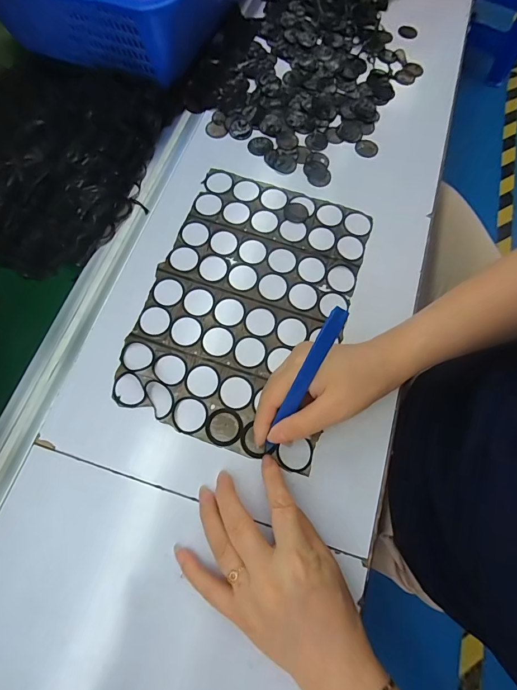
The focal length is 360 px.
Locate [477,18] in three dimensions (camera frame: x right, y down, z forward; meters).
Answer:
(0.913, -1.365, 1.495)

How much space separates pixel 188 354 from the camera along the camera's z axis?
0.35 m

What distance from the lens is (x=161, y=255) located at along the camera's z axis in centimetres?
38.3

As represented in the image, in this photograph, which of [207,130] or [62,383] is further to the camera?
[207,130]

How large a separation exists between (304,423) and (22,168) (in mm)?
409

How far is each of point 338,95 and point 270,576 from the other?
0.54m

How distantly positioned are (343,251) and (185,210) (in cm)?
18.3

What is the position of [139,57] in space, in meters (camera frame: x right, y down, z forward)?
(-0.138, -0.333, 0.410)

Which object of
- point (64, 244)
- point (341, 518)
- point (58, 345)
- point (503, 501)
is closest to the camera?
point (503, 501)

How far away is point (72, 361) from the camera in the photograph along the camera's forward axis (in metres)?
0.34

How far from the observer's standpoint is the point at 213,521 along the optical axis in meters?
0.28

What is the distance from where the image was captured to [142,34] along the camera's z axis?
377 mm

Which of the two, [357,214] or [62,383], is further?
[357,214]

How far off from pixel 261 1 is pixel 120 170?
0.36 meters

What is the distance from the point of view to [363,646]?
0.802ft

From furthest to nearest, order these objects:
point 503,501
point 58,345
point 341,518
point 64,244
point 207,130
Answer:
point 207,130 → point 64,244 → point 58,345 → point 341,518 → point 503,501

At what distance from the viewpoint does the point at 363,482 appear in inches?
12.48

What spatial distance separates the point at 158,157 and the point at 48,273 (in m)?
0.18

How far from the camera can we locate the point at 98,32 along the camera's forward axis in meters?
0.39

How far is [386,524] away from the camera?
38.5 cm

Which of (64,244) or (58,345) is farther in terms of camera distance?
(64,244)

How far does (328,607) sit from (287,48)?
630 millimetres

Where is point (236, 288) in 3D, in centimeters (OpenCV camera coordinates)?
(-2.4, -5.9, 37.2)
